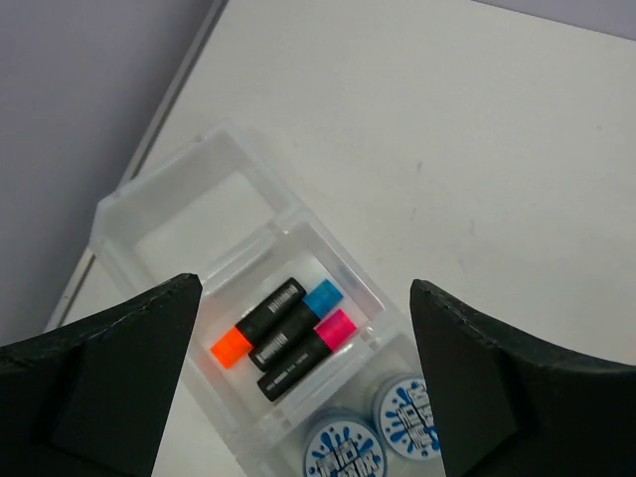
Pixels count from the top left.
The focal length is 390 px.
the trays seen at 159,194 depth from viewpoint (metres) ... 0.372
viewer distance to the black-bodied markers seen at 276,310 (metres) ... 0.373
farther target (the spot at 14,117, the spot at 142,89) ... spot at 142,89
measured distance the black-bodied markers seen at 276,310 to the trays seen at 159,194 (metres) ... 0.158
